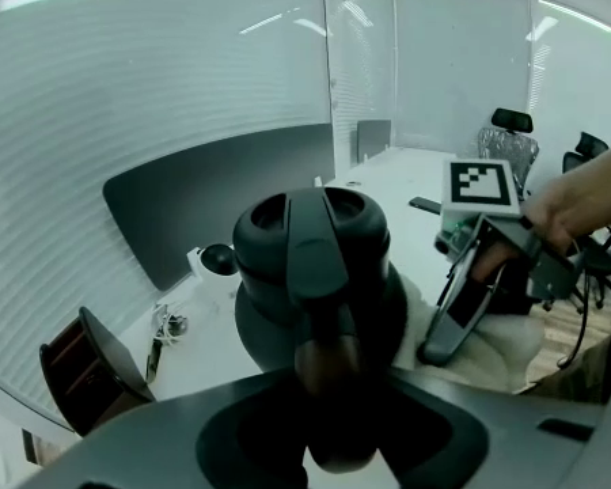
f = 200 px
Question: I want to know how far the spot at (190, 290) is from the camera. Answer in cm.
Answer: 41.5

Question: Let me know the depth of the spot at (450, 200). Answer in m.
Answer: 0.147

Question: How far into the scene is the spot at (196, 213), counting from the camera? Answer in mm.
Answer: 437

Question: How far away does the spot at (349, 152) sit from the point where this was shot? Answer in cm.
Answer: 105.4

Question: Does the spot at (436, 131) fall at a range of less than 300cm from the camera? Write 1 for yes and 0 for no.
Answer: 1

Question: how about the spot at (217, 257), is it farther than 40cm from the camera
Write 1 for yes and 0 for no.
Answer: 0

